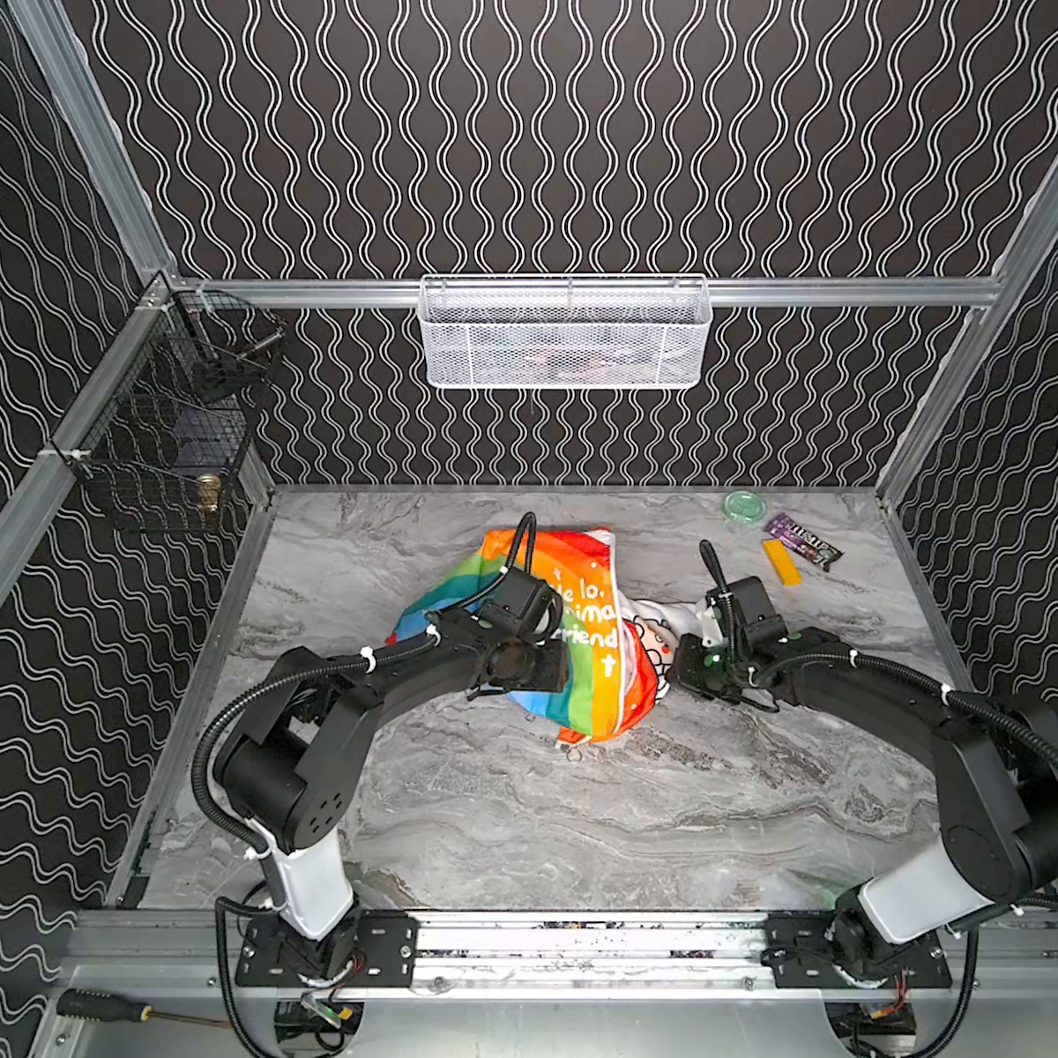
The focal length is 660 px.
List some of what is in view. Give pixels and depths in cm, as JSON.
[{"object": "green round plastic lid", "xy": [742, 504], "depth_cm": 118.2}, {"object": "purple M&M's candy packet", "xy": [798, 537], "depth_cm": 113.4}]
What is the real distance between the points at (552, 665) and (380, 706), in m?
0.363
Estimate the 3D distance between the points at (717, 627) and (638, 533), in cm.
42.3
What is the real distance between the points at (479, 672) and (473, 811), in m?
0.292
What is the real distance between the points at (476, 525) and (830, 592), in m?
0.609
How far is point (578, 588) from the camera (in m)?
0.968
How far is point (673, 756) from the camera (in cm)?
90.8
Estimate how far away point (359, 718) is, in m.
0.479
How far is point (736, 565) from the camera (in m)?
1.134
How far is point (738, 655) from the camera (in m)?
0.762
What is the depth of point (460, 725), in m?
0.936
